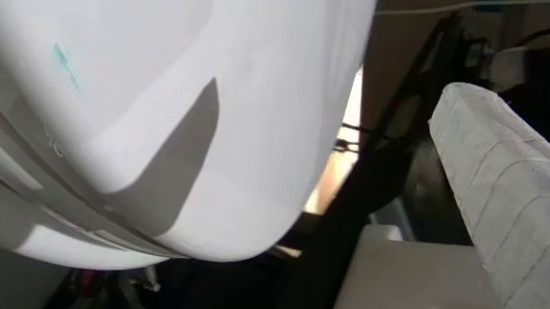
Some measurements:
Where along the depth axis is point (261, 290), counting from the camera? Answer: approximately 18.2 inches
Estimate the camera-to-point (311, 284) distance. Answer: approximately 16.1 inches
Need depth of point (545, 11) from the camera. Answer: approximately 48.7 inches
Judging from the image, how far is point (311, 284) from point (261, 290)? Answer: approximately 2.5 inches
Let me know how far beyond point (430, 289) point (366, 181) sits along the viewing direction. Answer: approximately 3.4 inches
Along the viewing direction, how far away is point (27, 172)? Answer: approximately 5.0 inches
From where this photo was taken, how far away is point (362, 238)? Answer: approximately 17.3 inches
